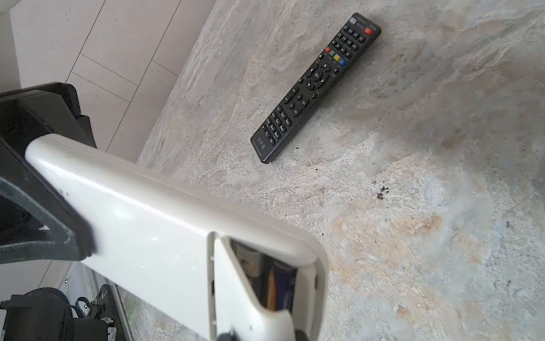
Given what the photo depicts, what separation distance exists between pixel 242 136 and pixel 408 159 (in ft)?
0.758

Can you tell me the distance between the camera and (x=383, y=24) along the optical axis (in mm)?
347

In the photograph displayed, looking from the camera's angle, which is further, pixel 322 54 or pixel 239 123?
pixel 239 123

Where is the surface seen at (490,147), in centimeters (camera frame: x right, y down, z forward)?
(15.1, -1.5, 24.4)

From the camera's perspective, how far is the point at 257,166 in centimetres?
41.0

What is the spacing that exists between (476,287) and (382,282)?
62 millimetres

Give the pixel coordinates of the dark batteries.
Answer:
[277,278]

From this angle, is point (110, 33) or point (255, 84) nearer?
point (255, 84)

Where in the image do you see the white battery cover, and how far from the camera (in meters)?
[255, 305], 0.084 meters

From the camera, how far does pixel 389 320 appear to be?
0.828ft

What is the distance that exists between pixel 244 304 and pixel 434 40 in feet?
0.969

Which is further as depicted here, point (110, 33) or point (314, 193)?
point (110, 33)

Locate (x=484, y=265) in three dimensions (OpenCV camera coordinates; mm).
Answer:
(134, 56, 225)

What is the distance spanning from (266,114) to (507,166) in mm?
264

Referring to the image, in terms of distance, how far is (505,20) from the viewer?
26.5cm

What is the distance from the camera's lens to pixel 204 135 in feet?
1.724

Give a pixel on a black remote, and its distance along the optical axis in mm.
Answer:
(316,88), 358 mm

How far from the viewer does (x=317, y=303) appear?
9.6 centimetres

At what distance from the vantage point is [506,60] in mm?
255

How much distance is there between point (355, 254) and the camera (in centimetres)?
28.6
